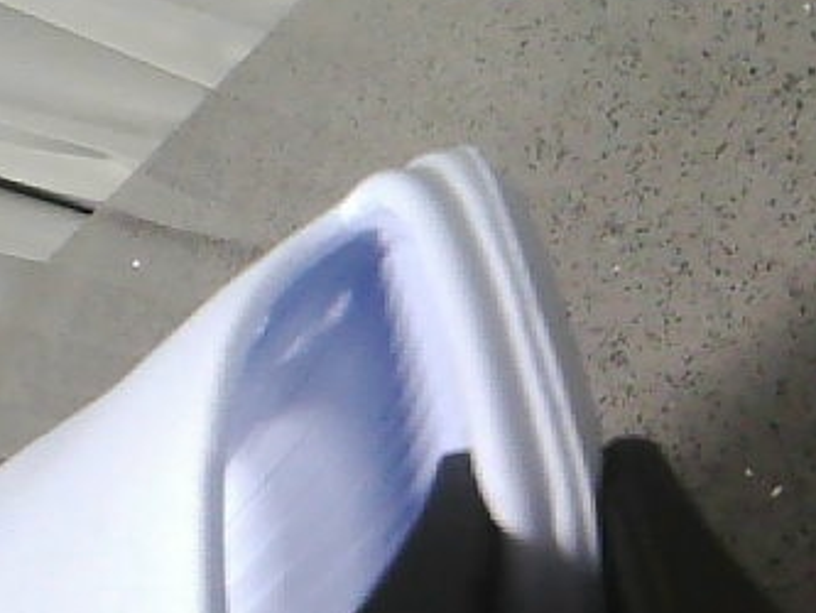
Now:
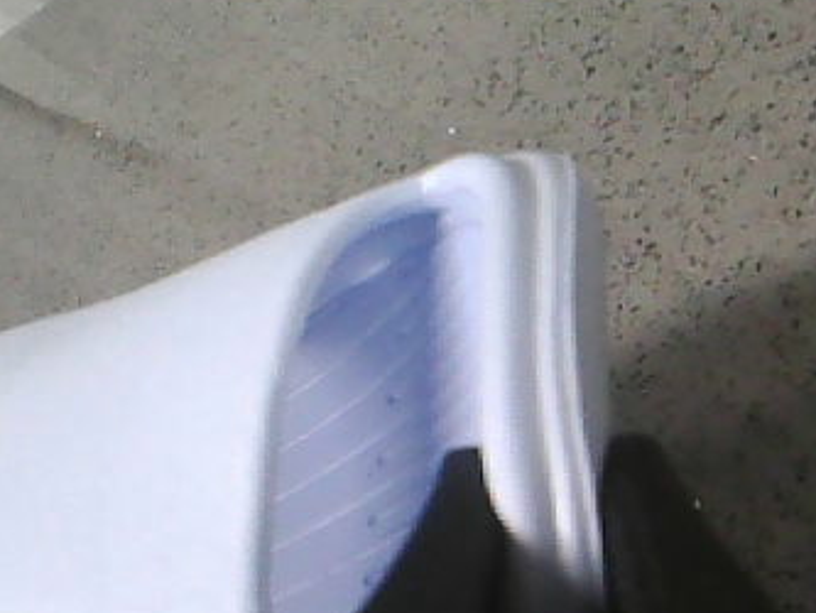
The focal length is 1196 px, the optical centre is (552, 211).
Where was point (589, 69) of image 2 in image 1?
[614, 123]
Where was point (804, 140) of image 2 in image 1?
[790, 155]
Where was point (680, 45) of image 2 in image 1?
[682, 90]
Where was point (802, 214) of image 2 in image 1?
[796, 217]
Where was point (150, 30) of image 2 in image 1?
[254, 149]
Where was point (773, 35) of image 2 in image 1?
[753, 70]
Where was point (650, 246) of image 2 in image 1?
[683, 265]
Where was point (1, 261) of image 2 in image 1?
hidden
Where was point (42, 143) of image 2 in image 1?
[181, 264]
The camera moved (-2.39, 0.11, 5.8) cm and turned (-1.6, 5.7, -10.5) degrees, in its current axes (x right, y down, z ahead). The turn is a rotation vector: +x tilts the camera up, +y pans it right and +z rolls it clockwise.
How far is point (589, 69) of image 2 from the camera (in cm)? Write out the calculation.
Same point in image 1: (614, 123)
Lens distortion: small
Without the rotation = (614, 123) rotated by (1.6, -5.7, 10.5) degrees = (514, 92)
Disparity in x = 514 − 589 = -75 px
Pixels from centre = 514 − 552 = -38 px
Depth = (focal length × move right − pixels from centre × move ahead) / disparity = (1196 × (-2.39) − (-38) × 5.8) / (-75) = (-2858.44 − (-220.4)) / (-75) = -2638.04 / (-75) = 35.2 cm
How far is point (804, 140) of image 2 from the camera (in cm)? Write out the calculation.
Same point in image 1: (790, 155)
Lens distortion: small
Without the rotation = (790, 155) rotated by (1.6, -5.7, 10.5) degrees = (678, 156)
Disparity in x = 678 − 804 = -126 px
Pixels from centre = 678 − 552 = 126 px
Depth = (focal length × move right − pixels from centre × move ahead) / disparity = (1196 × (-2.39) − 126 × 5.8) / (-126) = (-2858.44 − 730.8) / (-126) = -3589.24 / (-126) = 28.5 cm
